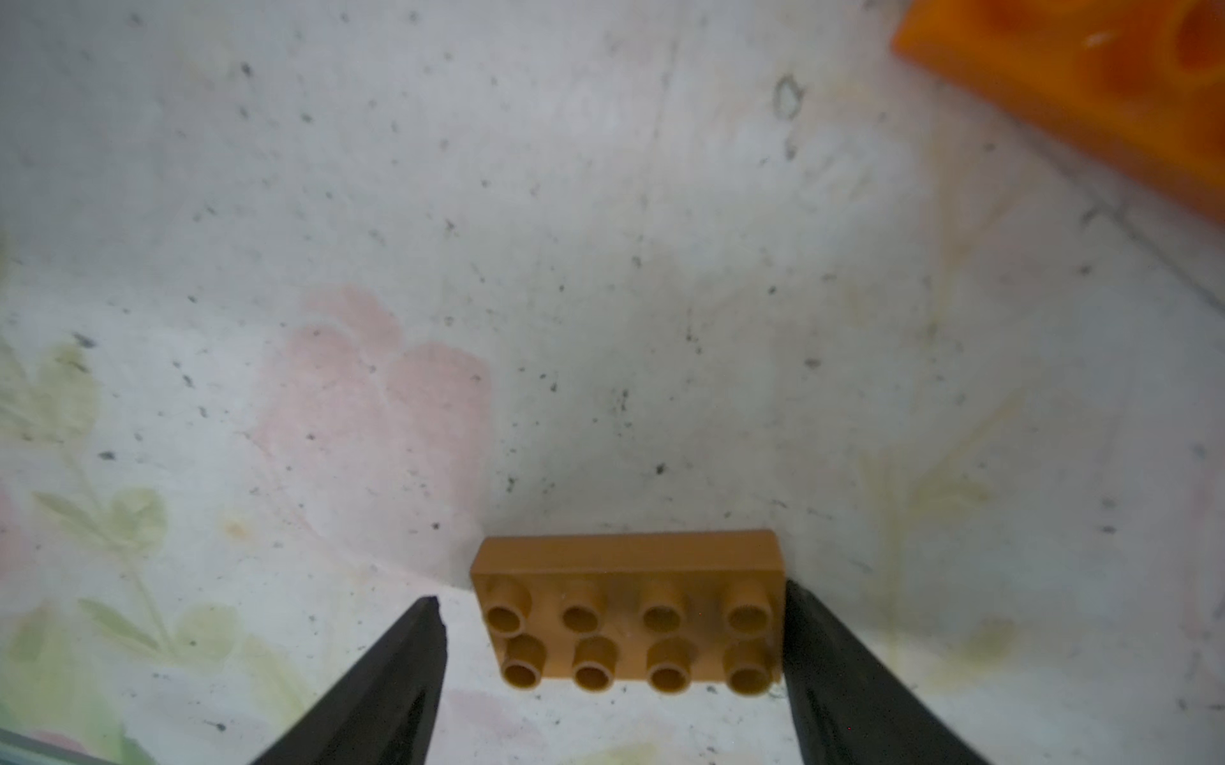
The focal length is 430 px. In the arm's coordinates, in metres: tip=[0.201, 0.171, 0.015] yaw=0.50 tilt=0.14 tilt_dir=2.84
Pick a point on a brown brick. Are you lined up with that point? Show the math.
Brown brick: at (629, 616)
Going straight down, the gripper lands at: (609, 618)
Error right in the image ≈ 0.004 m
Error up in the image ≈ 0.003 m
Image right, in the arm's axes = (cos(yaw), sin(yaw)) = (cos(0.50), sin(0.50)) = (0.878, 0.479)
Image up, in the arm's axes = (-sin(yaw), cos(yaw)) = (-0.479, 0.878)
Move = error right × image right + error up × image up = 0.004 × (0.878, 0.479) + 0.003 × (-0.479, 0.878) = (0.002, 0.005) m
New position = tip + move = (0.201, 0.171) + (0.002, 0.005) = (0.203, 0.176) m
Distance to move = √(0.002² + 0.005²) = 0.005 m
Lined up (within 0.02 m)? 0.005 < 0.02, so yes
